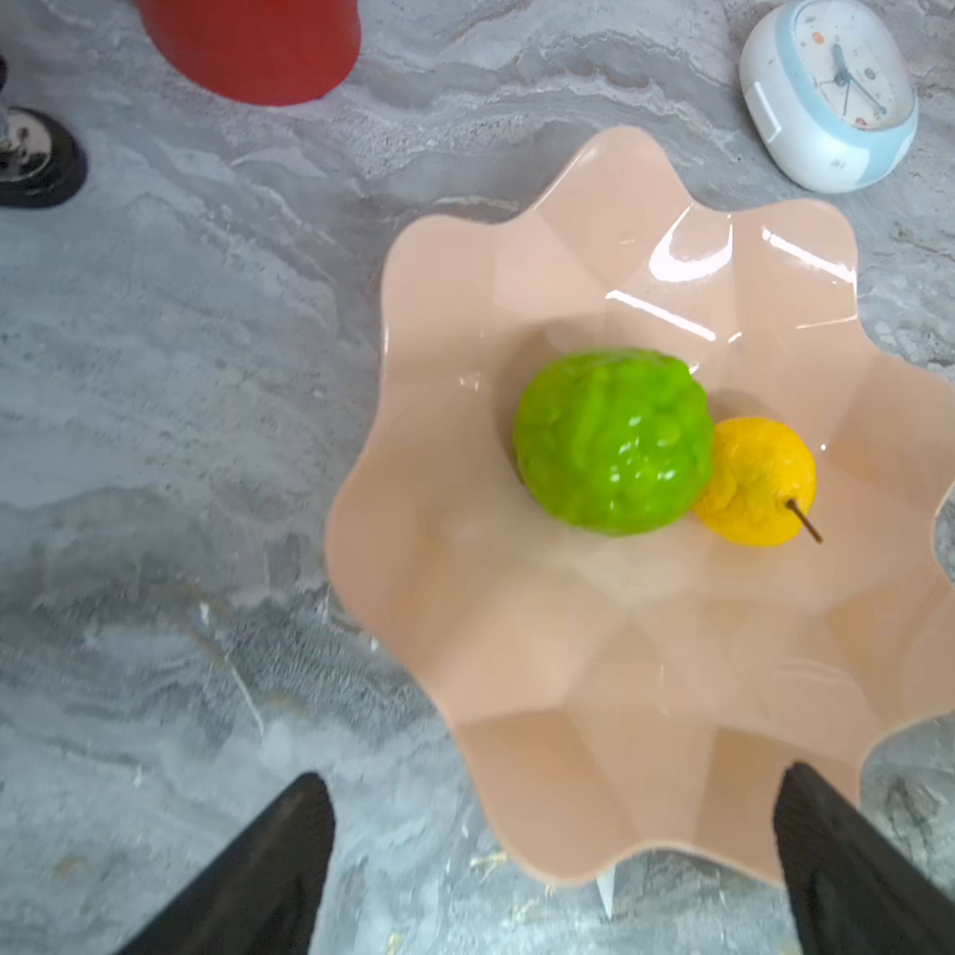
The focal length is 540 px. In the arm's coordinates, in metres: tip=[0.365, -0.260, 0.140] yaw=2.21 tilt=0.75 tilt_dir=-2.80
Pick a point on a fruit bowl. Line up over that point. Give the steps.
Fruit bowl: pixel (640, 671)
Spot straight below the gripper: (482, 730)
Error right in the picture ≈ 0.070 m
Error up in the picture ≈ 0.013 m
Picture right, in the arm's axes = (cos(yaw), sin(yaw)) = (cos(2.21), sin(2.21)) = (-0.597, 0.803)
Picture up, in the arm's axes = (-sin(yaw), cos(yaw)) = (-0.803, -0.597)
Move = error right × picture right + error up × picture up = 0.070 × (-0.597, 0.803) + 0.013 × (-0.803, -0.597) = (-0.052, 0.048) m
New position = tip + move = (0.365, -0.260) + (-0.052, 0.048) = (0.313, -0.212) m
Distance to move = √((-0.052)² + 0.048²) = 0.071 m
Already lined up (within 0.02 m)? 0.071 ≥ 0.02, so no
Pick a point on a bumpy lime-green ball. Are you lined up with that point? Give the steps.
Bumpy lime-green ball: pixel (613, 422)
Spot straight below the gripper: (482, 730)
Error right in the picture ≈ 0.036 m
Error up in the picture ≈ 0.088 m
Picture right, in the arm's axes = (cos(yaw), sin(yaw)) = (cos(2.21), sin(2.21)) = (-0.597, 0.803)
Picture up, in the arm's axes = (-sin(yaw), cos(yaw)) = (-0.803, -0.597)
Move = error right × picture right + error up × picture up = 0.036 × (-0.597, 0.803) + 0.088 × (-0.803, -0.597) = (-0.092, -0.024) m
New position = tip + move = (0.365, -0.260) + (-0.092, -0.024) = (0.273, -0.284) m
Distance to move = √((-0.092)² + (-0.024)²) = 0.095 m
Lined up (within 0.02 m)? 0.095 ≥ 0.02, so no
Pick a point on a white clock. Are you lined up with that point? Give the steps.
White clock: pixel (825, 77)
Spot straight below the gripper: (482, 730)
Error right in the picture ≈ 0.179 m
Error up in the picture ≈ 0.301 m
Picture right, in the arm's axes = (cos(yaw), sin(yaw)) = (cos(2.21), sin(2.21)) = (-0.597, 0.803)
Picture up, in the arm's axes = (-sin(yaw), cos(yaw)) = (-0.803, -0.597)
Move = error right × picture right + error up × picture up = 0.179 × (-0.597, 0.803) + 0.301 × (-0.803, -0.597) = (-0.349, -0.036) m
New position = tip + move = (0.365, -0.260) + (-0.349, -0.036) = (0.016, -0.296) m
Distance to move = √((-0.349)² + (-0.036)²) = 0.351 m
Lined up (within 0.02 m)? 0.351 ≥ 0.02, so no
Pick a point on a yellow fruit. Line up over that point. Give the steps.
Yellow fruit: pixel (762, 459)
Spot straight below the gripper: (482, 730)
Error right in the picture ≈ 0.107 m
Error up in the picture ≈ 0.089 m
Picture right, in the arm's axes = (cos(yaw), sin(yaw)) = (cos(2.21), sin(2.21)) = (-0.597, 0.803)
Picture up, in the arm's axes = (-sin(yaw), cos(yaw)) = (-0.803, -0.597)
Move = error right × picture right + error up × picture up = 0.107 × (-0.597, 0.803) + 0.089 × (-0.803, -0.597) = (-0.135, 0.033) m
New position = tip + move = (0.365, -0.260) + (-0.135, 0.033) = (0.230, -0.227) m
Distance to move = √((-0.135)² + 0.033²) = 0.139 m
Already lined up (within 0.02 m)? 0.139 ≥ 0.02, so no
